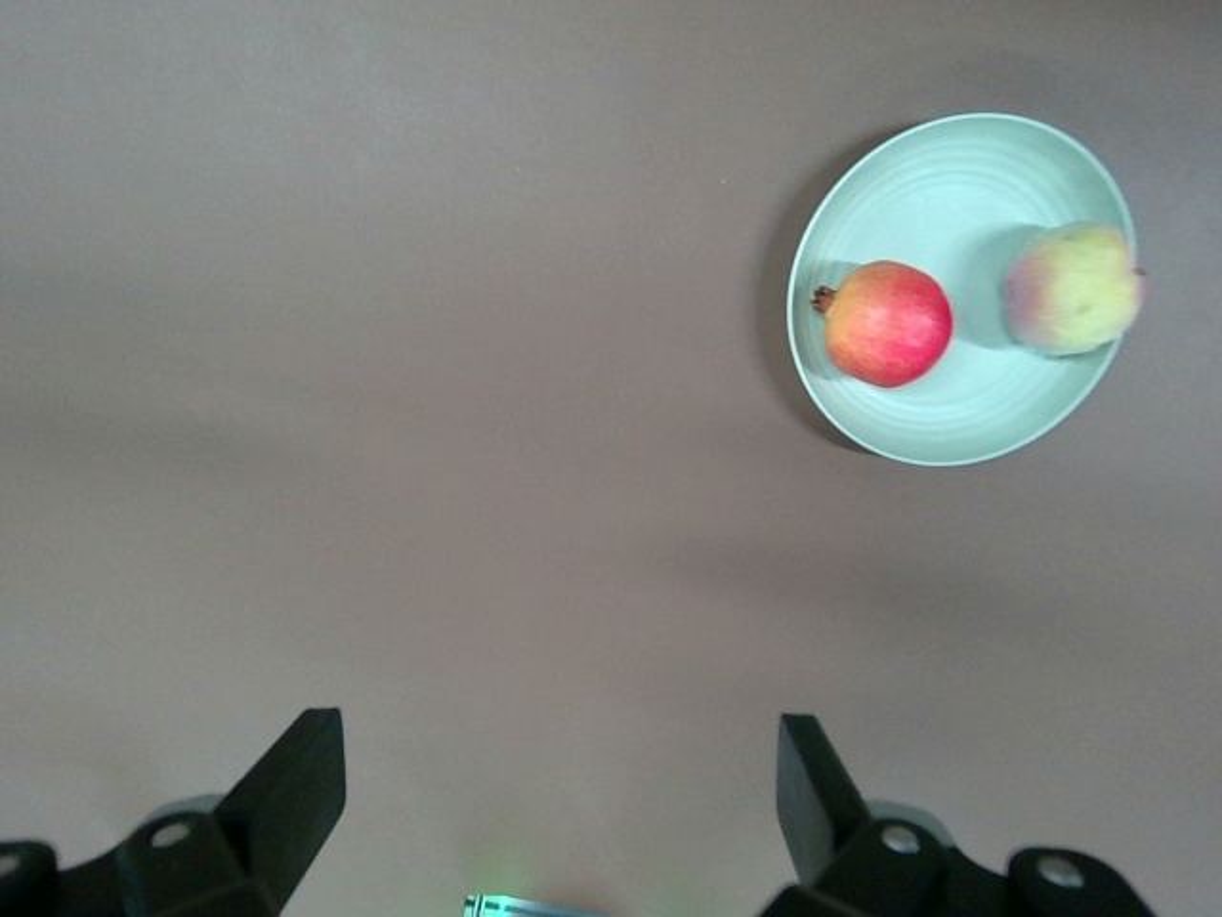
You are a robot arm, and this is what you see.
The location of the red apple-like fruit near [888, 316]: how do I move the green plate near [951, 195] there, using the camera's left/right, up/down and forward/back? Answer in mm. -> left by 60 mm, down by 89 mm, back by 49 mm
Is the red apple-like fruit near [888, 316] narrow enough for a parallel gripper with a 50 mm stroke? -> no
